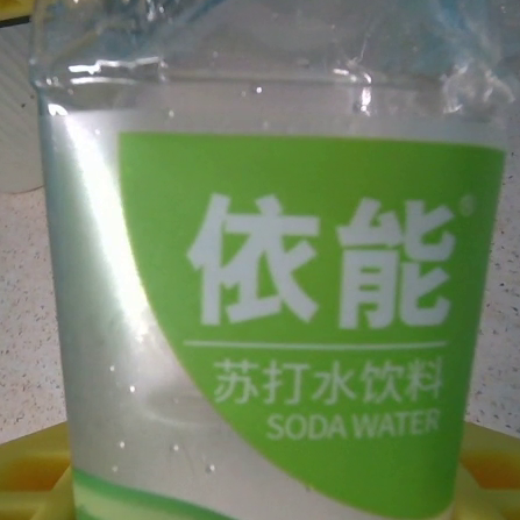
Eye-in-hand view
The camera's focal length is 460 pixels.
open gripper how much for the green label? Answer: 37 mm.
